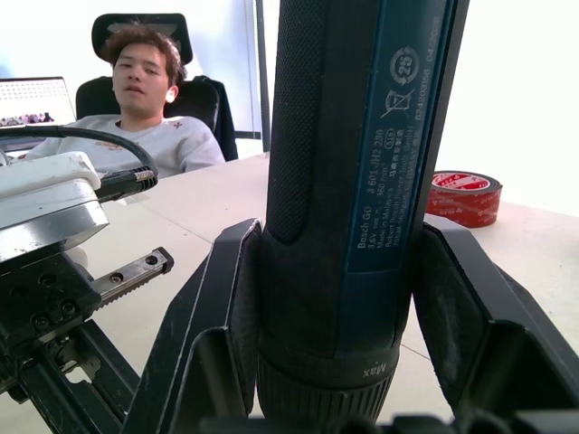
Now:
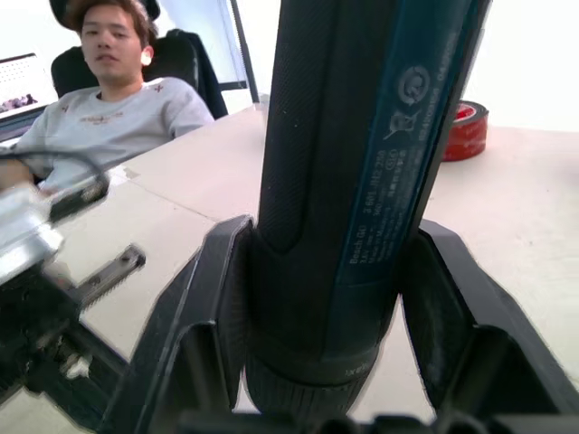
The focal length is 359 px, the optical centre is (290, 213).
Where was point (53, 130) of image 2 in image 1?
[66, 148]
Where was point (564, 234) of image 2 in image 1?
out of view
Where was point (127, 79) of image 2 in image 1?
[149, 112]
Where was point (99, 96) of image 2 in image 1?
[118, 123]
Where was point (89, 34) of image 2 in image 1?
[122, 67]
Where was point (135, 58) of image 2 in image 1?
[160, 94]
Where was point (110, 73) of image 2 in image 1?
[134, 104]
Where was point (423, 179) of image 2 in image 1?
on the gripper
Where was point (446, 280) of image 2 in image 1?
on the gripper
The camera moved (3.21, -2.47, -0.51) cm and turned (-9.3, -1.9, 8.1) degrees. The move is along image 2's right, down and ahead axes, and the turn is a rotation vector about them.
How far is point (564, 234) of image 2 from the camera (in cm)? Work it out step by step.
In image 1: out of view, so can't triangulate
Depth ≈ 33.1 cm
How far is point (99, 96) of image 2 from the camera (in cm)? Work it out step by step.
In image 1: (118, 123)
Lens distortion: small
With the camera's turn undone = (118, 123) rotated by (9.3, 1.9, -8.1) degrees = (109, 86)
Shift in x = 109 - 99 = 10 px
Pixels from centre = 109 - 290 = -181 px
Depth = (focal length * move right - pixels from centre * move ahead) / shift = (359 * 3.21 - (-181) * (-0.51)) / 10 = (1152.39 - 92.31) / 10 = 1060.08 / 10 = 106.0 cm
